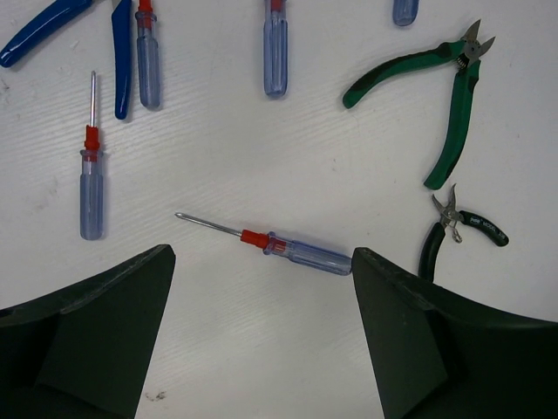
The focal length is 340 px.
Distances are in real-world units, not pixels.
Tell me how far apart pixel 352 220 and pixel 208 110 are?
6.15 inches

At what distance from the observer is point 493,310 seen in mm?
82

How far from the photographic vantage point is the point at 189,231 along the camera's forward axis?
283 mm

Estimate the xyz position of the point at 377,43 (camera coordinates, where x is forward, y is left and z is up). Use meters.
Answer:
(0.297, -0.090, 0.151)

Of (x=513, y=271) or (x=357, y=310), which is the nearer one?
(x=357, y=310)

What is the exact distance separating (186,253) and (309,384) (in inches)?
6.59

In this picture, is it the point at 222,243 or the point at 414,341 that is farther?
the point at 222,243

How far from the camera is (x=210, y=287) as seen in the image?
0.29 metres

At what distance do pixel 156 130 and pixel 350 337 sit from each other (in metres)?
0.25

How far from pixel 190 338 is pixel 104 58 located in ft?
0.77

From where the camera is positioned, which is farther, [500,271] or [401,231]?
[500,271]

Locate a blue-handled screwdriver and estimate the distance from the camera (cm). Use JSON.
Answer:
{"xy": [305, 254], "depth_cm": 28.7}

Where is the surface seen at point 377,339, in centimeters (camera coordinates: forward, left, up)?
(11.8, -3.6, -4.3)

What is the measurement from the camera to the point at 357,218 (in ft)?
1.01

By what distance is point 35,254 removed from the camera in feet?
0.86

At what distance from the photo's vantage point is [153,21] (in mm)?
255

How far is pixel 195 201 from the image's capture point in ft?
0.92

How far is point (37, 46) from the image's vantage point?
0.25 meters
